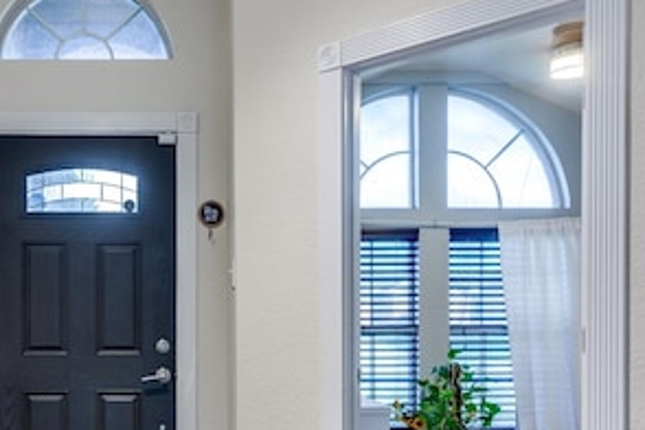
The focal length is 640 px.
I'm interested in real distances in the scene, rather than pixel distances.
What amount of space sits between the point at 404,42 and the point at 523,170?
2.86 meters

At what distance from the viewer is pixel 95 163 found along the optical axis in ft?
9.74

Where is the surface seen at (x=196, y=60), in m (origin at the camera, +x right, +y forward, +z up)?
(-0.63, 3.14, 0.74)

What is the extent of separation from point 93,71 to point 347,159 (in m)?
1.44

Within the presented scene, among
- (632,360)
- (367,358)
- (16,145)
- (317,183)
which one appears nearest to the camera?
(632,360)

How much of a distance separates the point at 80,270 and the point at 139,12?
132 centimetres

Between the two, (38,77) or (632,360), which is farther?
(38,77)

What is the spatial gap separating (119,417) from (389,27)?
6.69ft

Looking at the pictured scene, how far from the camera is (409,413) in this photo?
450cm

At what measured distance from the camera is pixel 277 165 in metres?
2.52

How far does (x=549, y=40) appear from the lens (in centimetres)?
412

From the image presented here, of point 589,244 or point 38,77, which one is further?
point 38,77

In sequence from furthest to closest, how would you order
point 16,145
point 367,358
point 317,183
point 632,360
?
1. point 367,358
2. point 16,145
3. point 317,183
4. point 632,360

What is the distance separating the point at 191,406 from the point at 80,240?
96 centimetres

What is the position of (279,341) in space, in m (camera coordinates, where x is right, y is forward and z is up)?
(-0.17, 2.44, -0.49)

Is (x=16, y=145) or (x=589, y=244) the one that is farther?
(x=16, y=145)

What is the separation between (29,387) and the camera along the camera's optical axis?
110 inches

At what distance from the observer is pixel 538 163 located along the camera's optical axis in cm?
495

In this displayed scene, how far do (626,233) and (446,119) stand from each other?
296 cm

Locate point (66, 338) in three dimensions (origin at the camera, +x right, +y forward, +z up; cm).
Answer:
(-122, 285, -59)

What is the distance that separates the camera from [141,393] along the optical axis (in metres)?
2.89

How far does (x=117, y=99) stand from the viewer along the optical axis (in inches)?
119

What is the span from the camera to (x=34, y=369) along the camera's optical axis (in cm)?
280
